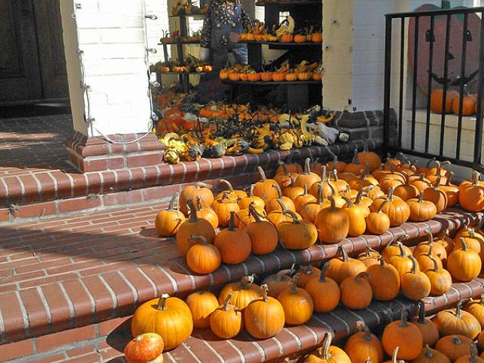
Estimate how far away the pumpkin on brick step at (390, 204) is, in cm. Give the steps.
Edges: (378, 197), (401, 224)
True size: about 23.4 cm
Apparent size = sqrt((401 - 378)^2 + (224 - 197)^2) = 35 px
Focal length: about 530 px
Distance from the camera = focal length * true size / apparent size = 530 * 23.4 / 35 = 354.3 cm
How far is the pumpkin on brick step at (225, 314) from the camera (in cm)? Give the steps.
Edges: (228, 293), (228, 339)
True size: about 22.0 cm
Apparent size = 339 - 293 = 46 px
Distance from the camera = focal length * true size / apparent size = 530 * 22.0 / 46 = 253.5 cm
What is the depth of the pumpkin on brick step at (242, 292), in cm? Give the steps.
Edges: (221, 304), (257, 284)
True size: about 20.7 cm
Apparent size = sqrt((257 - 221)^2 + (304 - 284)^2) = 41 px
Distance from the camera = focal length * true size / apparent size = 530 * 20.7 / 41 = 267.6 cm
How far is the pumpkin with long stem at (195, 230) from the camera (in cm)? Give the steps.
Edges: (187, 202), (187, 251)
True size: about 26.9 cm
Apparent size = 251 - 202 = 49 px
Distance from the camera = focal length * true size / apparent size = 530 * 26.9 / 49 = 291.0 cm
